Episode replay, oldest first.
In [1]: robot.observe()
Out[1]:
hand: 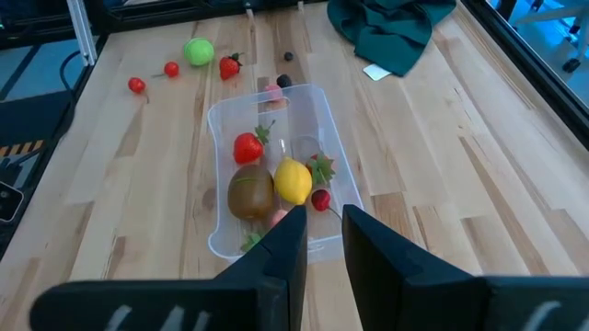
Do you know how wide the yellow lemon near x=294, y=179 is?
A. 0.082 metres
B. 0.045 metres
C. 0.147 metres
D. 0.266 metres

B

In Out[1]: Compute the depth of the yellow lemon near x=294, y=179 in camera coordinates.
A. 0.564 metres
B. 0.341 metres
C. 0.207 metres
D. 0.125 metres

B

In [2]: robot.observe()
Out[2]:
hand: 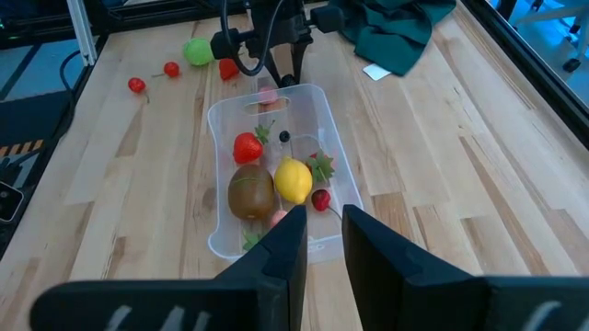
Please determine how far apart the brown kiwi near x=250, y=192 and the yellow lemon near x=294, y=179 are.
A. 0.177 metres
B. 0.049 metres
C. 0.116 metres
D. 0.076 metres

B

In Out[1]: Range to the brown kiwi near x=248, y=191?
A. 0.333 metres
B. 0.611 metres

A

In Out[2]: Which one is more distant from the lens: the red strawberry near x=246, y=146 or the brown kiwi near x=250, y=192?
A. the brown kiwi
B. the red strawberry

B

